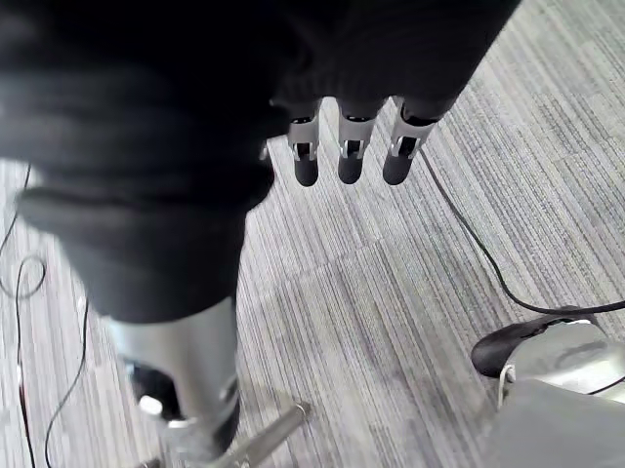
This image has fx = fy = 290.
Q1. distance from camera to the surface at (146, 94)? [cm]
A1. 4.7 cm or so.

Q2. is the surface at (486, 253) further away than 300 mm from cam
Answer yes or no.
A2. yes

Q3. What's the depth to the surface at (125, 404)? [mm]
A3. Depth: 681 mm.

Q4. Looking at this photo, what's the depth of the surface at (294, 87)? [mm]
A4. 70 mm.

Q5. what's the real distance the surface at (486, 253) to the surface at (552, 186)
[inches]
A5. I'd say 6.3 in.

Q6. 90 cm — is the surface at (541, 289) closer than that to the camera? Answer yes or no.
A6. yes

